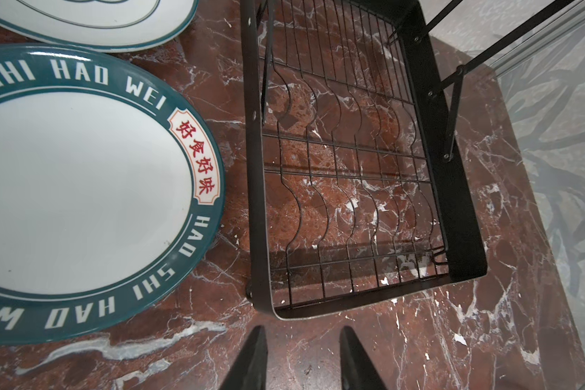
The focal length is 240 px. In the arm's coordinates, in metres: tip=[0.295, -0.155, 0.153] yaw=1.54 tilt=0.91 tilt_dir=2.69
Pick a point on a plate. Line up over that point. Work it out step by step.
Plate: at (97, 186)
Where the gripper would land: (233, 313)
Gap right in the image: about -0.115 m
Gap up in the image: about 0.092 m
Image right, in the arm's axes = (cos(yaw), sin(yaw)) = (cos(1.54), sin(1.54)) = (0.031, 1.000)
Image up, in the arm's axes = (-sin(yaw), cos(yaw)) = (-1.000, 0.031)
Move = gap right * image right + gap up * image up = -0.115 * (0.031, 1.000) + 0.092 * (-1.000, 0.031) = (-0.096, -0.112) m
New position = tip + move = (0.295, -0.155) + (-0.096, -0.112) = (0.199, -0.267) m
Length of the move = sqrt((-0.096)^2 + (-0.112)^2) = 0.148 m
Lined up to begin with (within 0.02 m)? 0.148 >= 0.02, so no
